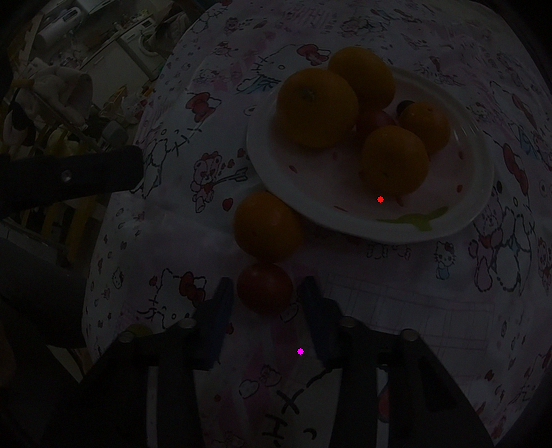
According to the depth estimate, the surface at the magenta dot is 0.108 m from the camera.
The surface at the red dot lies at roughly 0.123 m from the camera.
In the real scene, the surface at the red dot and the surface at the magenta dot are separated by 0.107 m, point to point.
